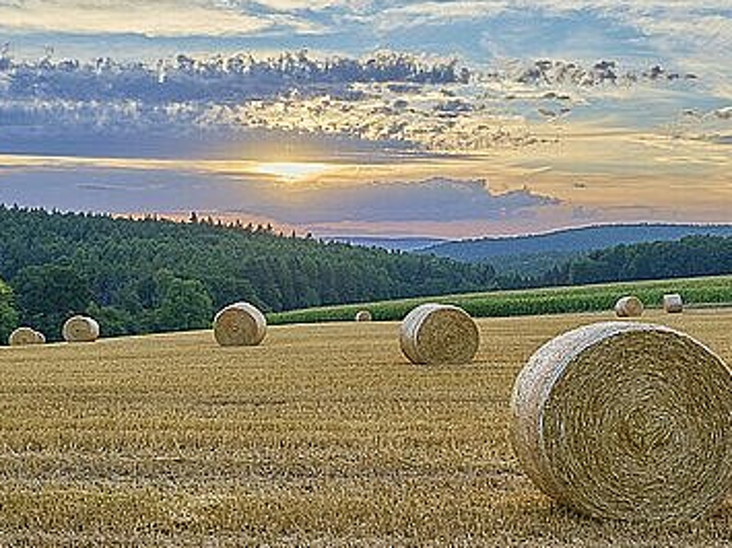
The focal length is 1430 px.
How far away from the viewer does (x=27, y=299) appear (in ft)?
219

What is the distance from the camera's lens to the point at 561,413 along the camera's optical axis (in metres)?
10.6

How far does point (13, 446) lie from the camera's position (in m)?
14.3

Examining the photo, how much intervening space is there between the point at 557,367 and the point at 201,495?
115 inches

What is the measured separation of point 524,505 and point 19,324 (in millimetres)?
55400

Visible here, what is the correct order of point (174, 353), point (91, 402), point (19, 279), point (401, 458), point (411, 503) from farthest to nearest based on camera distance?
1. point (19, 279)
2. point (174, 353)
3. point (91, 402)
4. point (401, 458)
5. point (411, 503)

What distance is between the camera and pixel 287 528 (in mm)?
9808

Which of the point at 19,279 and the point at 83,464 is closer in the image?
the point at 83,464

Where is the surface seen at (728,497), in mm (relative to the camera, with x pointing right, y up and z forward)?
(2725, -1682, 10667)

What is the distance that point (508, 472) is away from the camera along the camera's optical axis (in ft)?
39.2

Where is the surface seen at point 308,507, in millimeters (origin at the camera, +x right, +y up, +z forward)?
(-414, -1688, 10388)

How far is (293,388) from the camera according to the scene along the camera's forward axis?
765 inches

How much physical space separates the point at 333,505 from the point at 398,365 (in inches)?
515

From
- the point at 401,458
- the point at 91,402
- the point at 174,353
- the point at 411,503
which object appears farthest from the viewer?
the point at 174,353

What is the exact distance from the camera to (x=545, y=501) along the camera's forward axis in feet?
35.0

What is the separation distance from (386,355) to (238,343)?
713cm

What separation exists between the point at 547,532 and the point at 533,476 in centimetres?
104

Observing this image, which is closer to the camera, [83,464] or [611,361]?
[611,361]

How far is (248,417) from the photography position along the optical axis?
16.1 metres

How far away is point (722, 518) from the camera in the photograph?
10067 mm

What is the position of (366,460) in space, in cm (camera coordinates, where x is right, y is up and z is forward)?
(0, -164, 1261)

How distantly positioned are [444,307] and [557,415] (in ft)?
43.6

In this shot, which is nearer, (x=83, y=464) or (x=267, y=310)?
(x=83, y=464)
